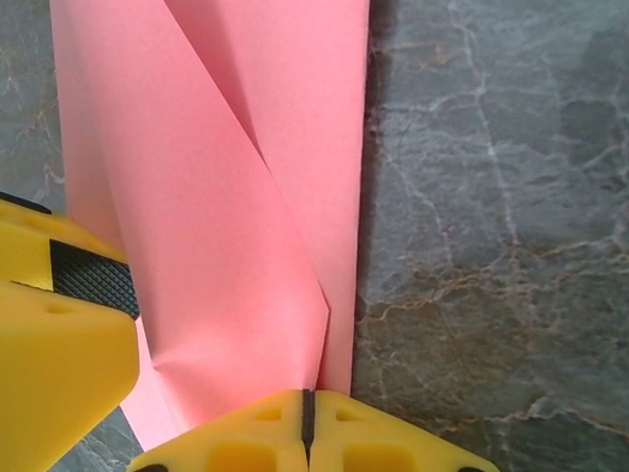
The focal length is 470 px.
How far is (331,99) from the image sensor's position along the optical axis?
77mm

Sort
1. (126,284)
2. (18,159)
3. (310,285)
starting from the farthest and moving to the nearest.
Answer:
(18,159) > (126,284) > (310,285)

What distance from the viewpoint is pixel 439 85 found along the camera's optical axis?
0.068 metres

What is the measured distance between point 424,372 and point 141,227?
6.7 cm

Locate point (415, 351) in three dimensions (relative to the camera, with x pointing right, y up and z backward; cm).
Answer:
(1.7, -2.0, -7.9)

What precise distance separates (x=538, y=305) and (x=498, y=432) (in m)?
0.023

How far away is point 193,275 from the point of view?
9.8 cm

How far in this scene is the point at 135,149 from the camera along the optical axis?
10.0 cm

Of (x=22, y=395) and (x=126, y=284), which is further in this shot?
(x=126, y=284)

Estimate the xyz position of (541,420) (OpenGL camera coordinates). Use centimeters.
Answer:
(3.4, -2.8, -7.0)

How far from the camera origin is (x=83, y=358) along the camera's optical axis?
76 mm

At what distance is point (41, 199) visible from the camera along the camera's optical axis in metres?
0.140

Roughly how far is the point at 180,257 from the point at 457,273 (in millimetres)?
57

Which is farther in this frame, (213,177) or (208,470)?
(213,177)

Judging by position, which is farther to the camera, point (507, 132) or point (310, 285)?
point (310, 285)

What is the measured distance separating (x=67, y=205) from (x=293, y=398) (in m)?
0.089

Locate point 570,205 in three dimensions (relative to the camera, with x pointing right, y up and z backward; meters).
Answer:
(0.034, 0.004, -0.062)

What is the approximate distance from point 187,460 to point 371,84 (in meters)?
0.062

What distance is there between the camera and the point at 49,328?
0.231 feet

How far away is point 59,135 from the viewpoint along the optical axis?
0.128m

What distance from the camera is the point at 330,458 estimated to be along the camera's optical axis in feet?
0.214

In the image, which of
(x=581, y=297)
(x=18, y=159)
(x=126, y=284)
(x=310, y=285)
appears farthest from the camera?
(x=18, y=159)
